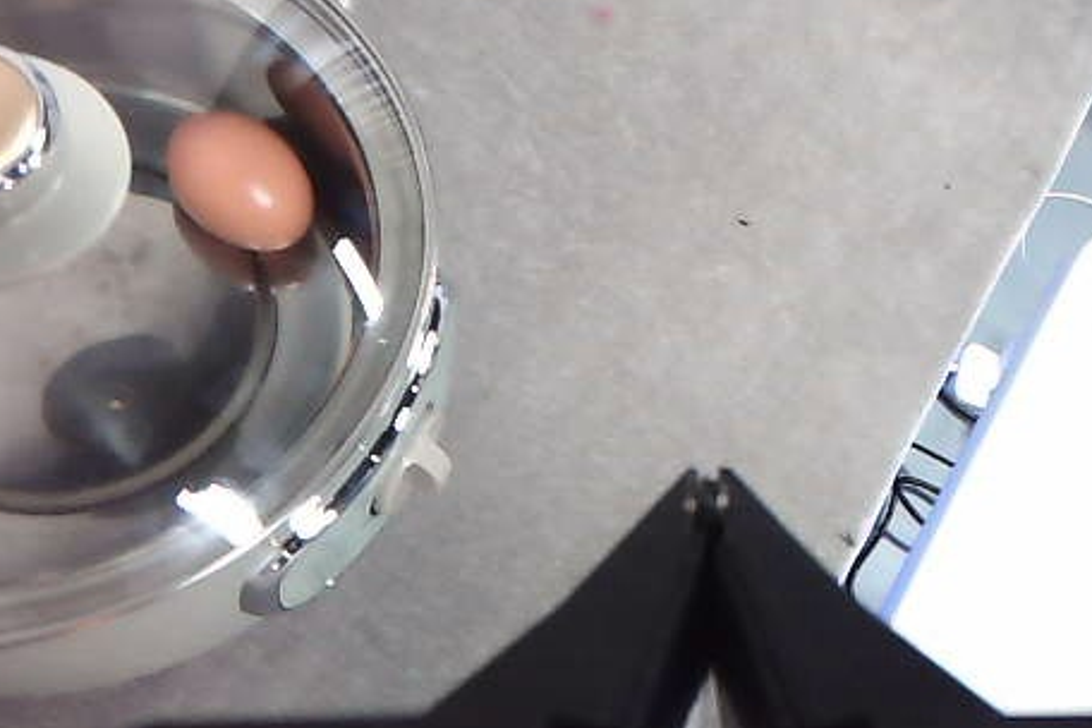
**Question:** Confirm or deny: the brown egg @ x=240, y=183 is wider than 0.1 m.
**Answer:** No

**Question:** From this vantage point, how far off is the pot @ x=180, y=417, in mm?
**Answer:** About 412 mm

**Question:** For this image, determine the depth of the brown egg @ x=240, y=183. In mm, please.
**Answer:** About 400 mm

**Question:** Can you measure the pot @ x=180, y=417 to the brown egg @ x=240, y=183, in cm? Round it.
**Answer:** About 9 cm

